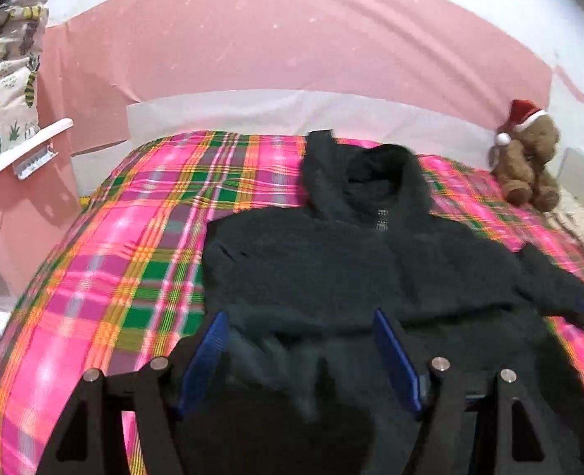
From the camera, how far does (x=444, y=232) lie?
1.144 ft

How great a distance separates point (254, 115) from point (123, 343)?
0.714 meters

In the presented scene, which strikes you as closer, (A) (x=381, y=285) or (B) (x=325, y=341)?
(B) (x=325, y=341)

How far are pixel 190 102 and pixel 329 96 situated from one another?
0.437m

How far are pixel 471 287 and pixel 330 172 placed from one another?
0.934ft

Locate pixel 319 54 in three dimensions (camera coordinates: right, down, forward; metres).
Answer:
(0.079, -0.545, 0.608)

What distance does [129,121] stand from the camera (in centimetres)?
68.4

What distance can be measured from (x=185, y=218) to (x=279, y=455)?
35.8cm

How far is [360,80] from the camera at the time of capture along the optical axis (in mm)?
657

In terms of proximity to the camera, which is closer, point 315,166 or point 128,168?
point 315,166

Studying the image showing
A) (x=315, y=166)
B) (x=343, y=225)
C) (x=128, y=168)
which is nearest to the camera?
(x=343, y=225)

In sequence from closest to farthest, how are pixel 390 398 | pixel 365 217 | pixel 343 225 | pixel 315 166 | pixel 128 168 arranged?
1. pixel 390 398
2. pixel 343 225
3. pixel 365 217
4. pixel 315 166
5. pixel 128 168

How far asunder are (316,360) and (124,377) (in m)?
0.157

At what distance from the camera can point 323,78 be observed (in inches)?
25.80

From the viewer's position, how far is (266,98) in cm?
69.1

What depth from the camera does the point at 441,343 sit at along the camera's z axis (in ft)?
0.694

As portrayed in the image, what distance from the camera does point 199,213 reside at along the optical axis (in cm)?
40.3

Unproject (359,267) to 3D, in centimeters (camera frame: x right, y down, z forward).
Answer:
(7.2, 3.2, 26.3)

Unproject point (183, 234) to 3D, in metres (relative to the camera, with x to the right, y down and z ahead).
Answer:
(-0.164, -0.005, 0.357)

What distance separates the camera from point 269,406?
0.505ft

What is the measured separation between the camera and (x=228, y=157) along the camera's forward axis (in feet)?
1.886

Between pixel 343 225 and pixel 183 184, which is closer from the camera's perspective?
pixel 343 225

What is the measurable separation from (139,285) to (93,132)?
83.2 centimetres
